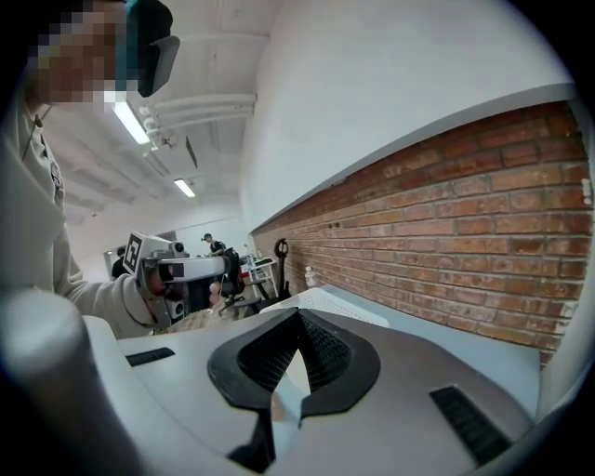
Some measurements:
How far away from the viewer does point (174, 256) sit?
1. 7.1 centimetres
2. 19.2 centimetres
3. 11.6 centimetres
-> 2
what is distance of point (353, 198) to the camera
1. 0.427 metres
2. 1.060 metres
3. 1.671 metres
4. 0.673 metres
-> 4
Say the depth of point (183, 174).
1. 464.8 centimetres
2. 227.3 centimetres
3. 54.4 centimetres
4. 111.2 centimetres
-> 2
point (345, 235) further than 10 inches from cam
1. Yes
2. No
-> 1
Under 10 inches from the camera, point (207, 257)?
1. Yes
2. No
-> 1
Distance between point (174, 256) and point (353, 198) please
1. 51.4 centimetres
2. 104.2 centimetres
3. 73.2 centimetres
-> 3
